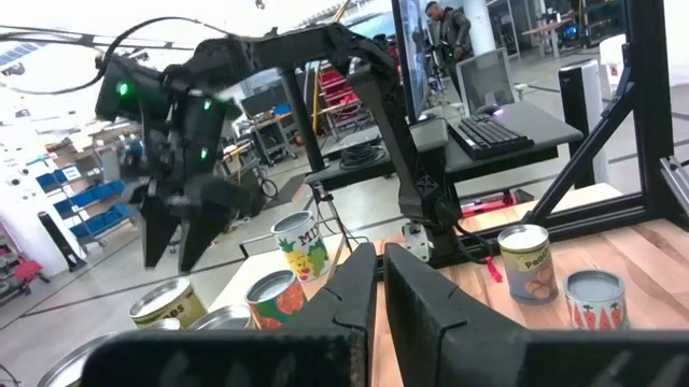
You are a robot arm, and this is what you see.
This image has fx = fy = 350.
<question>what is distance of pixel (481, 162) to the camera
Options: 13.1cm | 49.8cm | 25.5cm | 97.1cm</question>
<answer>97.1cm</answer>
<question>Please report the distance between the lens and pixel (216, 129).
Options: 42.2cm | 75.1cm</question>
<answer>42.2cm</answer>
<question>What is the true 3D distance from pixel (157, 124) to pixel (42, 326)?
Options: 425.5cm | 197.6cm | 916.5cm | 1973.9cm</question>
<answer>425.5cm</answer>
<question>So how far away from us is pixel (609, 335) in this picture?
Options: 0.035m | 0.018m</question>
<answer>0.035m</answer>
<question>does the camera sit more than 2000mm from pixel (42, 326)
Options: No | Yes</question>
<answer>Yes</answer>
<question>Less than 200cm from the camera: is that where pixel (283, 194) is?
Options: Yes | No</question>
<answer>No</answer>
